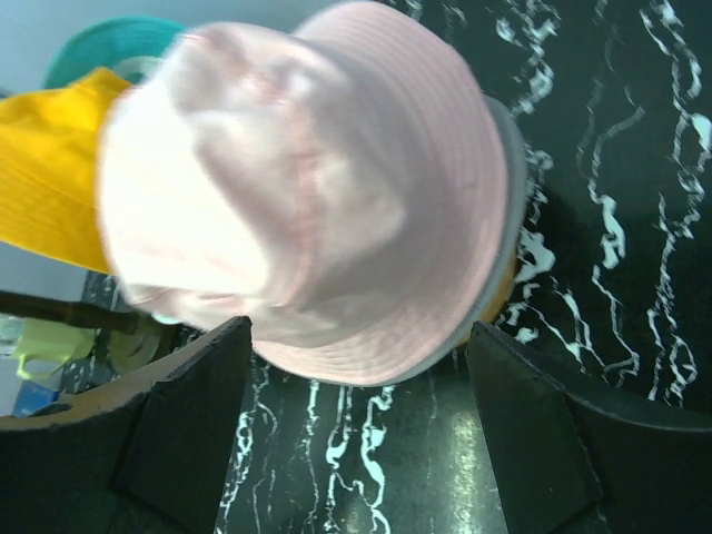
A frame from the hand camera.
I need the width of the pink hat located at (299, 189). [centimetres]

~21.7cm.

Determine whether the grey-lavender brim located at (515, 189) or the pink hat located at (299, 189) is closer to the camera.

The pink hat.

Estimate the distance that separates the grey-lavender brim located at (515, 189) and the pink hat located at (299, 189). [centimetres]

~14.4cm.

